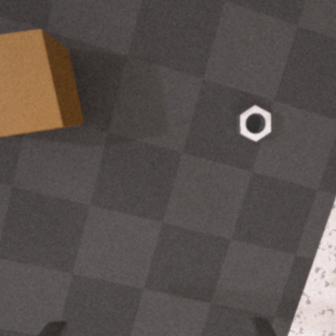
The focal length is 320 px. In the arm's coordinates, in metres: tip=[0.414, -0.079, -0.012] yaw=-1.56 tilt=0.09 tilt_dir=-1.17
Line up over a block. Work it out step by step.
Block: pixel (11, 84)
Where the gripper would land: (158, 272)
Offset right in the image ≈ -0.044 m
Offset up in the image ≈ 0.080 m
Image right, in the arm's axes = (cos(yaw), sin(yaw)) = (cos(-1.56), sin(-1.56)) = (0.011, -1.000)
Image up, in the arm's axes = (-sin(yaw), cos(yaw)) = (1.000, 0.011)
Move = offset right * image right + offset up * image up = -0.044 * (0.011, -1.000) + 0.080 * (1.000, 0.011) = (0.080, 0.045) m
New position = tip + move = (0.414, -0.079) + (0.080, 0.045) = (0.494, -0.034) m
Distance to move = sqrt(0.080^2 + 0.045^2) = 0.092 m
Lined up already (within 0.02 m)? 0.092 >= 0.02, so no
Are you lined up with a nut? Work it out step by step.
Nut: pixel (263, 127)
Where the gripper would land: (158, 272)
Offset right in the image ≈ 0.046 m
Offset up in the image ≈ 0.065 m
Image right, in the arm's axes = (cos(yaw), sin(yaw)) = (cos(-1.56), sin(-1.56)) = (0.011, -1.000)
Image up, in the arm's axes = (-sin(yaw), cos(yaw)) = (1.000, 0.011)
Move = offset right * image right + offset up * image up = 0.046 * (0.011, -1.000) + 0.065 * (1.000, 0.011) = (0.066, -0.045) m
New position = tip + move = (0.414, -0.079) + (0.066, -0.045) = (0.480, -0.124) m
Distance to move = sqrt(0.066^2 + (-0.045)^2) = 0.080 m
Lined up (within 0.02 m)? 0.080 >= 0.02, so no
